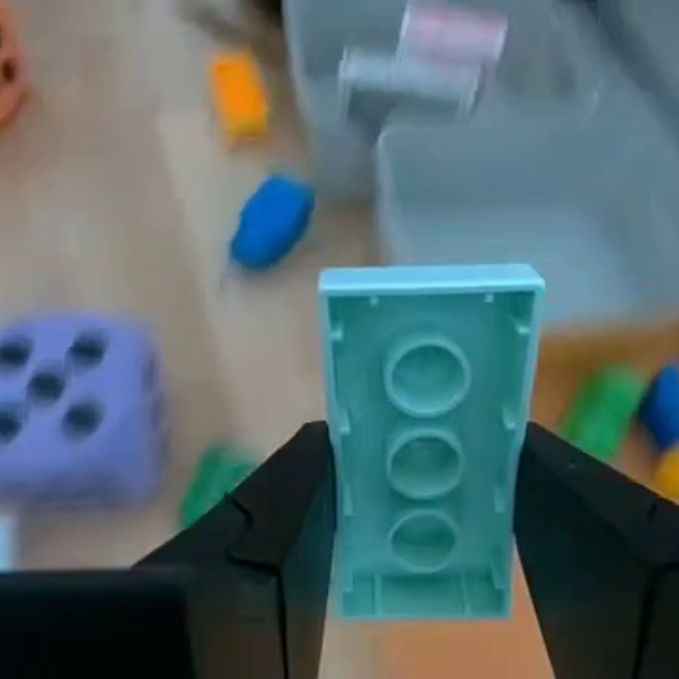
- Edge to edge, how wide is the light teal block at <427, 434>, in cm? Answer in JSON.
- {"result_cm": 3.0}
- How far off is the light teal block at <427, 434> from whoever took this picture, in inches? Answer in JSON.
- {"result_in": 3.7}
